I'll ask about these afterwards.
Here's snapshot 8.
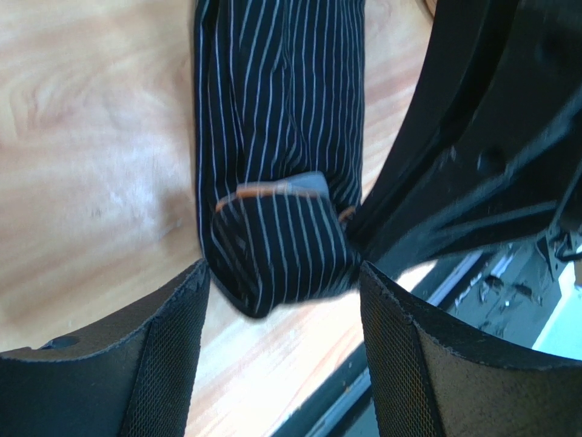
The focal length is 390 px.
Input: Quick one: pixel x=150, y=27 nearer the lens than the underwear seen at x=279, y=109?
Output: Yes.
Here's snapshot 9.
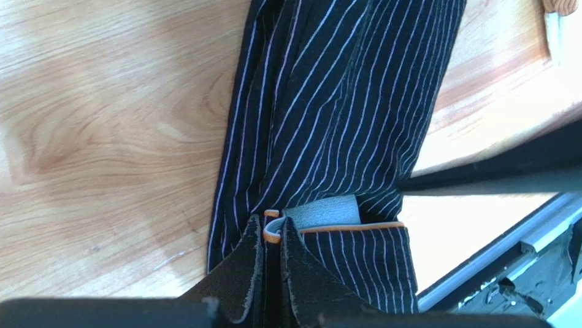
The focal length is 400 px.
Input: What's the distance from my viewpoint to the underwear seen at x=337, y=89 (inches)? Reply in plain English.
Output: Relative to the camera, the underwear seen at x=337, y=89 sits at a depth of 5.6 in.
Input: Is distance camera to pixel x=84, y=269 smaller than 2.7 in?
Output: No.
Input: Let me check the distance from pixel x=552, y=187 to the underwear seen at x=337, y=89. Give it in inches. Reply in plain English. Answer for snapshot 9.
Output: Pixel x=552, y=187 and the underwear seen at x=337, y=89 are 2.8 in apart.
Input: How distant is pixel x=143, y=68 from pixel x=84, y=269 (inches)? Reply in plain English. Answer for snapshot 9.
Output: From pixel x=84, y=269 to pixel x=143, y=68 it is 2.8 in.
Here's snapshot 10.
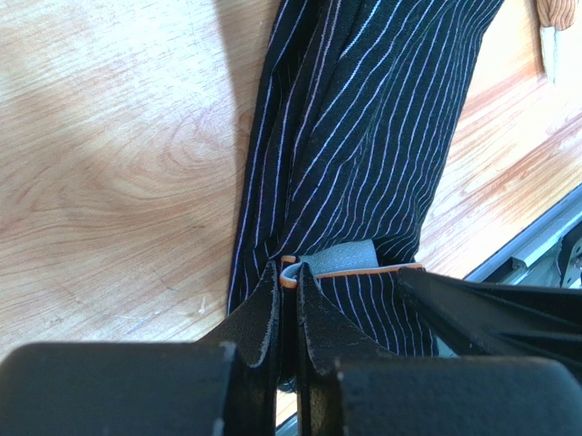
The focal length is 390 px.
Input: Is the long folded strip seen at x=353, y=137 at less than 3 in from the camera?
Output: No.
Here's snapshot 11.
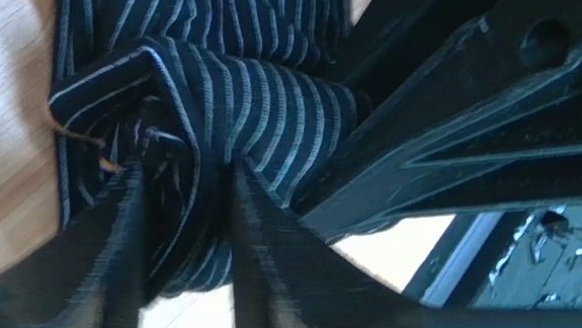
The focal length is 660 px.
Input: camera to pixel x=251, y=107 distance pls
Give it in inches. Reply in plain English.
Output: The estimated depth of pixel x=251, y=107 from the camera is 5.5 in.
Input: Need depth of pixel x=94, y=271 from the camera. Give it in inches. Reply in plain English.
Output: From the look of it, pixel x=94, y=271 is 3.3 in from the camera.
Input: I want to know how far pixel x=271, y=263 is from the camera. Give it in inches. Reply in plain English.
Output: Pixel x=271, y=263 sits 3.6 in from the camera.
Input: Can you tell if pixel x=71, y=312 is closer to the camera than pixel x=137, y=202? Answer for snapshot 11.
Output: Yes.
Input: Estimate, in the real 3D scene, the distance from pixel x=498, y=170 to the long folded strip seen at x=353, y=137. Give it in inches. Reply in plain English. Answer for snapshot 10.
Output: The direct distance between pixel x=498, y=170 and the long folded strip seen at x=353, y=137 works out to 5.2 in.
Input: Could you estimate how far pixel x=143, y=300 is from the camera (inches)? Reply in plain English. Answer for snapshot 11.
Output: The camera is separated from pixel x=143, y=300 by 5.8 in.
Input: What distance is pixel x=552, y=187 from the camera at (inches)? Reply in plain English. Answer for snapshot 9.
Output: Along the camera's viewing axis, pixel x=552, y=187 is 4.1 in out.
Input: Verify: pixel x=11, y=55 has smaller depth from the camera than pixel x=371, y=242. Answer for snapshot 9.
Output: Yes.
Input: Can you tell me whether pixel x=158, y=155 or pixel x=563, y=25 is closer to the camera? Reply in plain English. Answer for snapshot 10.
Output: Comparing how far pixel x=158, y=155 and pixel x=563, y=25 are from the camera, the nearer is pixel x=158, y=155.
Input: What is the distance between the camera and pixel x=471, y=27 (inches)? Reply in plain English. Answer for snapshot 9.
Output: Relative to the camera, pixel x=471, y=27 sits at a depth of 7.4 in.
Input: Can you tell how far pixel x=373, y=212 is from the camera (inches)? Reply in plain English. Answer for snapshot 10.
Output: Pixel x=373, y=212 has a depth from the camera of 6.3 in.
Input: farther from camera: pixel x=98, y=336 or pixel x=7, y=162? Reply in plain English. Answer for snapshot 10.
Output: Of pixel x=98, y=336 and pixel x=7, y=162, the one with the larger depth is pixel x=98, y=336.
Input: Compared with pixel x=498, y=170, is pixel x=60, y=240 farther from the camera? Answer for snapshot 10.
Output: No.
